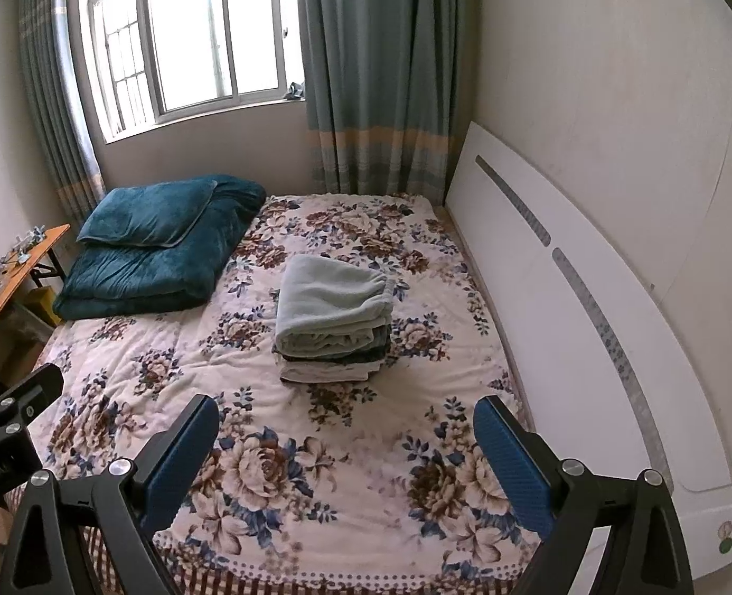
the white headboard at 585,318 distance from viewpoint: 65.2 cm
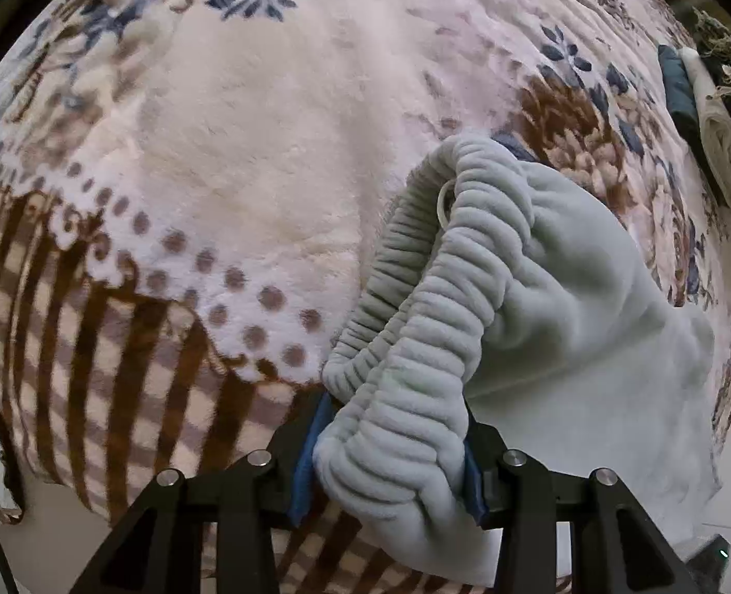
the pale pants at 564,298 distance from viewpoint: 11.4 cm
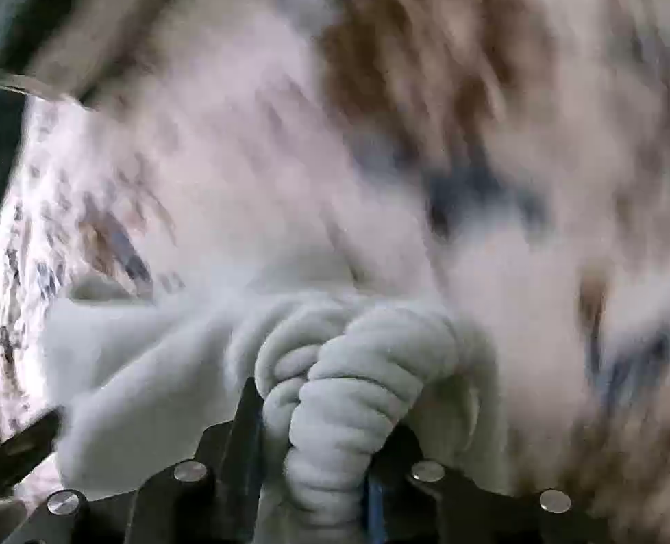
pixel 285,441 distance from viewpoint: 9.2 cm
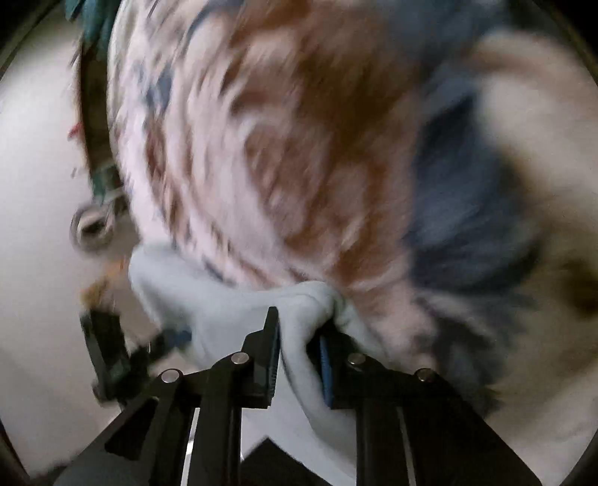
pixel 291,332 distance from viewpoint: 9.3 cm
